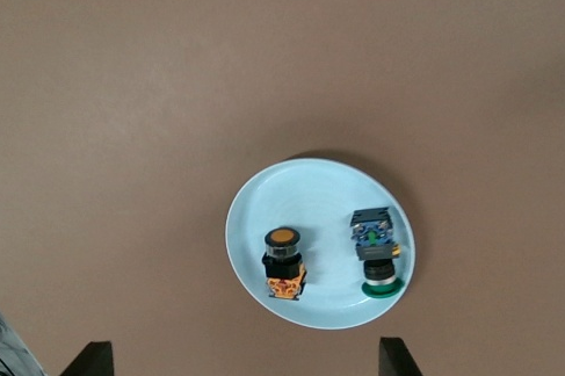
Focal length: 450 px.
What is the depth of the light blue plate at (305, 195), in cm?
44.5
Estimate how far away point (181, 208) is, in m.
0.487
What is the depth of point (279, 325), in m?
0.504
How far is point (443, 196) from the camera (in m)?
0.402
